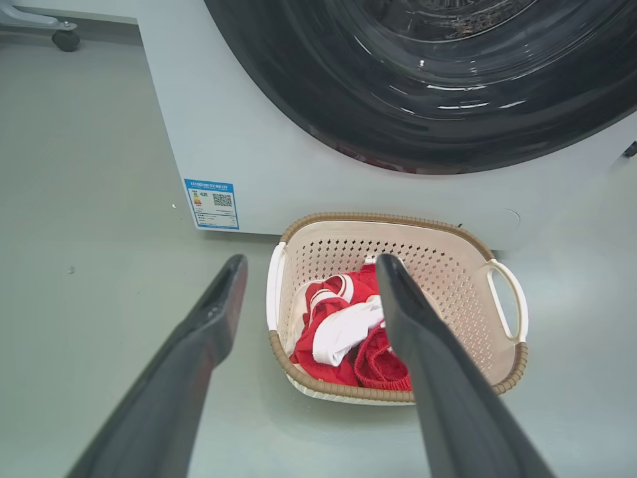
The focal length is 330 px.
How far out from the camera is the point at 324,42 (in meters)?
0.314

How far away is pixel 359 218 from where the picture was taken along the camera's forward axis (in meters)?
0.450

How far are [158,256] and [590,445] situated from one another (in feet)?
2.458

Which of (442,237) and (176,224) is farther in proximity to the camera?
(176,224)

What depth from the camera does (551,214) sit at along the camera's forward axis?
0.516 meters

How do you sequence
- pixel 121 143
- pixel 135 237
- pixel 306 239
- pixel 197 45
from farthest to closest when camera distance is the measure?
pixel 121 143
pixel 135 237
pixel 306 239
pixel 197 45

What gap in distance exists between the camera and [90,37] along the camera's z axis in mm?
978

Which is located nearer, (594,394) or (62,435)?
(62,435)

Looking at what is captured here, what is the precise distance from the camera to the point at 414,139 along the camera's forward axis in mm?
364

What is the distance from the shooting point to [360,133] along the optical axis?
0.359 metres

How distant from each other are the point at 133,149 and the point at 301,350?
57.9 centimetres

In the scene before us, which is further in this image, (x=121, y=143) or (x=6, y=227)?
(x=121, y=143)

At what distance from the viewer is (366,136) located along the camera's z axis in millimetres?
362

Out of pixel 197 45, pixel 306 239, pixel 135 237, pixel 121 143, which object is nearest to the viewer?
pixel 197 45

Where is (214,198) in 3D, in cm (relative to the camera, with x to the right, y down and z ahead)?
(-15.9, -6.1, 49.3)

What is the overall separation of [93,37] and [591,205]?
152.9 cm

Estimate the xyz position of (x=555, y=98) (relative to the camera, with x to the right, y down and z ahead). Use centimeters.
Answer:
(25.4, -15.1, 34.6)

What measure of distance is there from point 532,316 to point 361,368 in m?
0.404

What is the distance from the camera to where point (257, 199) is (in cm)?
49.0

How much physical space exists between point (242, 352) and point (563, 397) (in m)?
0.521

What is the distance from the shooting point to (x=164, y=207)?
0.599m

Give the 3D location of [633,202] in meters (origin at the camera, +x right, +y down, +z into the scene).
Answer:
(0.900, -0.105, 0.901)

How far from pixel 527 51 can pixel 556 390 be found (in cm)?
50.6
